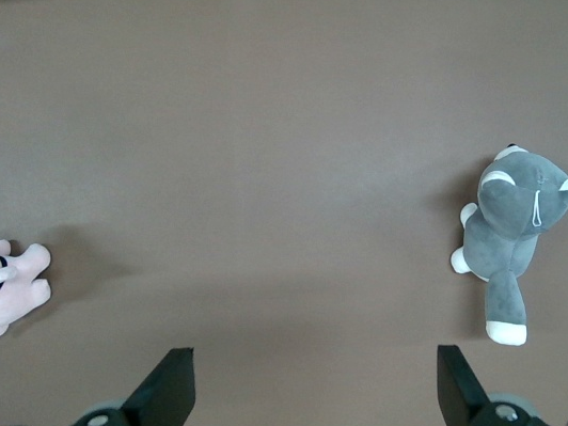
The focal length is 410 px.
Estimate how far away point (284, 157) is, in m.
0.658
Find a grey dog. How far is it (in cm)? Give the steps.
Pixel: (516, 239)
Edge pixels: (484, 297), (545, 158)
Span in the image = sqrt((545 - 484)^2 + (297 - 158)^2) = 152 px
Physical span: about 21.1 cm
Depth = focal length * physical span / span in the image = 410 * 21.1 / 152 = 56.9 cm
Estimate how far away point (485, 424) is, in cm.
10.0
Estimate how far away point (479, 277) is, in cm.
61.5
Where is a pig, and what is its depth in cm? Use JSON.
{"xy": [20, 287], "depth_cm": 58.8}
